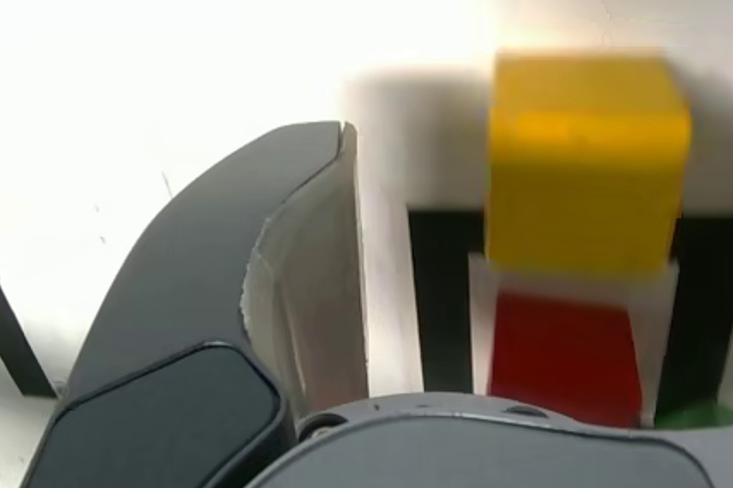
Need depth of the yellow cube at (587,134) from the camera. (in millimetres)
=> 141
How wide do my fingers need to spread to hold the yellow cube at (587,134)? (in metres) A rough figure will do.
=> 0.04
